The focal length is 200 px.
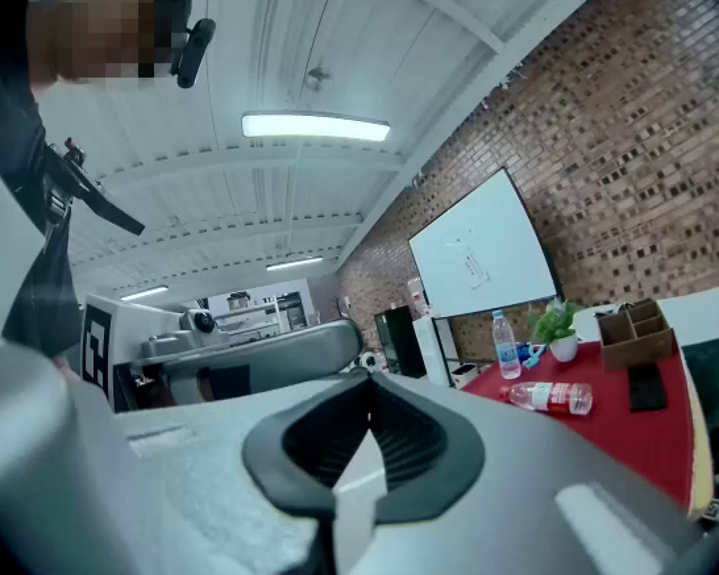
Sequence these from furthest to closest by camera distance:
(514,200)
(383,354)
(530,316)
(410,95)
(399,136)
(383,354), (399,136), (410,95), (514,200), (530,316)

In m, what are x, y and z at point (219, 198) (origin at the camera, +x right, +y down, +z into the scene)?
(-1.857, -1.141, 2.175)

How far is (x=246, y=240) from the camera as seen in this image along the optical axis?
11.150 ft

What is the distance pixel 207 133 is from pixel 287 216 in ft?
5.712

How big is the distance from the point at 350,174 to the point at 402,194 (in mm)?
765

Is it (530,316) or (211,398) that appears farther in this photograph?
(530,316)

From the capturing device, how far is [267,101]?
1.224 metres

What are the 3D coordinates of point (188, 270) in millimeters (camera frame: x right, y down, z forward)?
(-3798, -324, 3690)

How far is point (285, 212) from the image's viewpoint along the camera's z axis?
2970mm

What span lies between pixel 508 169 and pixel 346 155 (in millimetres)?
1730

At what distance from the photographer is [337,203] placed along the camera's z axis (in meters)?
3.124

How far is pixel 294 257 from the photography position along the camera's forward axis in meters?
4.540

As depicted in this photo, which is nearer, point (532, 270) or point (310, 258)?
point (532, 270)

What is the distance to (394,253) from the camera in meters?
2.945

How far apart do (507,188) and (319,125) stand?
1482 millimetres

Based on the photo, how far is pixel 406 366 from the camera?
8.922 ft

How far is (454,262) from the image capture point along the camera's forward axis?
161.0 cm

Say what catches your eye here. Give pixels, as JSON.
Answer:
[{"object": "fallen bottle", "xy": [549, 395]}]
